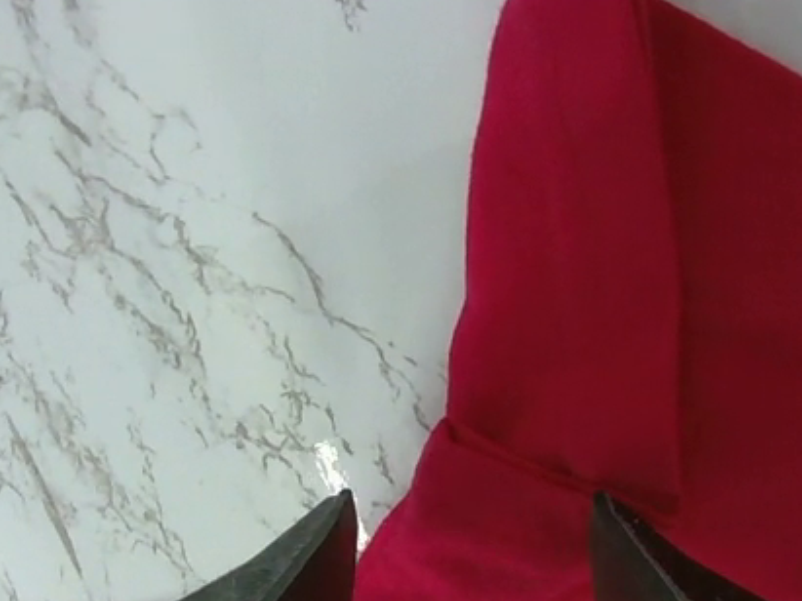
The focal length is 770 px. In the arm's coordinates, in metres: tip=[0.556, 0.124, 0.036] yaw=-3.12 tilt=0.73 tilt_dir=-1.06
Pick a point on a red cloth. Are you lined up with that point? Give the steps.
Red cloth: at (754, 319)
Spot straight below the gripper: (487, 501)
Gap right in the picture ≈ 0.049 m
Gap up in the picture ≈ 0.039 m
Picture right, in the arm's axes = (cos(yaw), sin(yaw)) = (cos(-3.12), sin(-3.12)) = (-1.000, -0.022)
Picture up, in the arm's axes = (-sin(yaw), cos(yaw)) = (0.022, -1.000)
Move = gap right * picture right + gap up * picture up = 0.049 * (-1.000, -0.022) + 0.039 * (0.022, -1.000) = (-0.048, -0.040) m
Target = tip + move = (0.556, 0.124) + (-0.048, -0.040) = (0.508, 0.084) m
Length of the move = sqrt((-0.048)^2 + (-0.040)^2) = 0.062 m
Lined up (within 0.02 m)? 0.062 >= 0.02, so no
